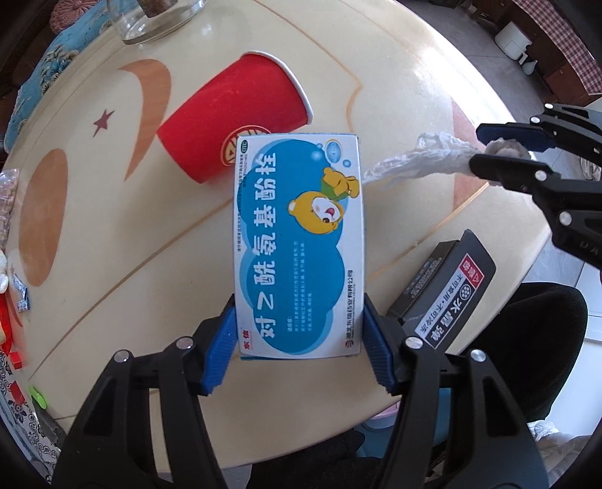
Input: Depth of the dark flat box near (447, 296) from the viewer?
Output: about 0.132 m
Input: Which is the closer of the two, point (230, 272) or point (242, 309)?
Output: point (242, 309)
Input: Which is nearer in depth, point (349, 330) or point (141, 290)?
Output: point (349, 330)
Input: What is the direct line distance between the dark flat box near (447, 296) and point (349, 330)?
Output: about 0.084 m
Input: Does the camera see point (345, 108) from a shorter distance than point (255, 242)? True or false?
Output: false
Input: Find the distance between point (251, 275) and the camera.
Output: about 0.101 m
